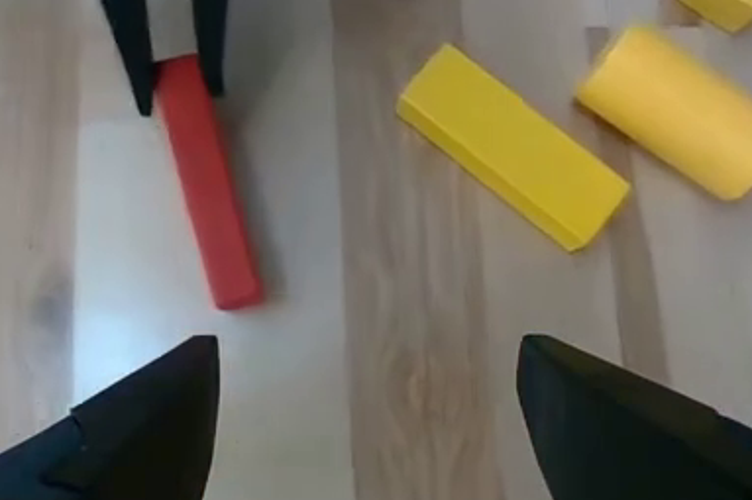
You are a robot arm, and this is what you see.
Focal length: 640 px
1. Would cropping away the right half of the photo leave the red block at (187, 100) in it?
yes
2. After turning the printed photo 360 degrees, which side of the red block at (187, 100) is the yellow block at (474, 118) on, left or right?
right
